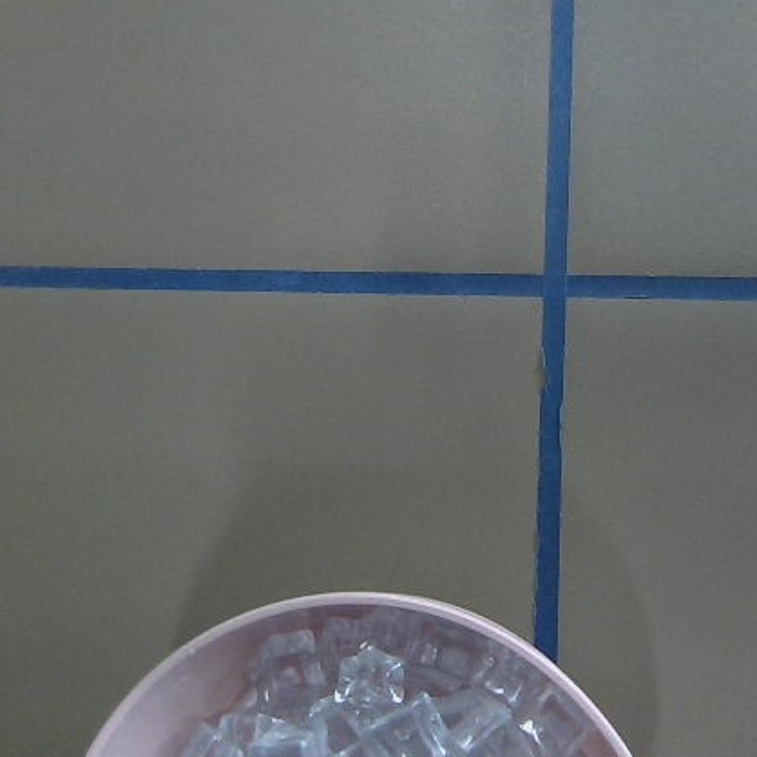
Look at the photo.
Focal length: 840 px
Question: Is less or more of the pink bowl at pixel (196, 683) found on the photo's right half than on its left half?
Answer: less

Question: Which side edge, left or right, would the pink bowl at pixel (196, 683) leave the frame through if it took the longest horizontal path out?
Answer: right

